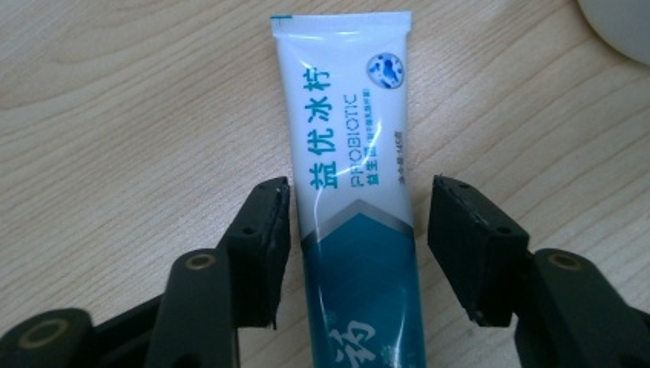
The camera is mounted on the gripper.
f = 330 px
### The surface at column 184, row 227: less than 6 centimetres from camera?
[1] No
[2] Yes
1

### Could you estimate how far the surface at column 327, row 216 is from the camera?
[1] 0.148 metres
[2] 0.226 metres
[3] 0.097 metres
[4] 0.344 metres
3

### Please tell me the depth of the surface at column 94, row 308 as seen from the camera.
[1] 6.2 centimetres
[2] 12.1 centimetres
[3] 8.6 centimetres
2

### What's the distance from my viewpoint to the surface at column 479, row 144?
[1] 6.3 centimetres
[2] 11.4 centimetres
2

